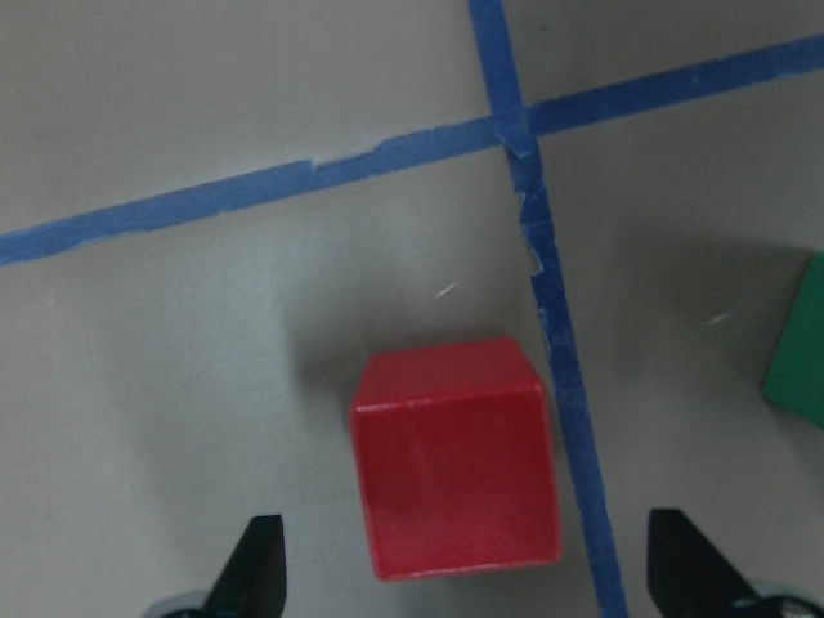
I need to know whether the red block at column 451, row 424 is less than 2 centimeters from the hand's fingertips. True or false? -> false
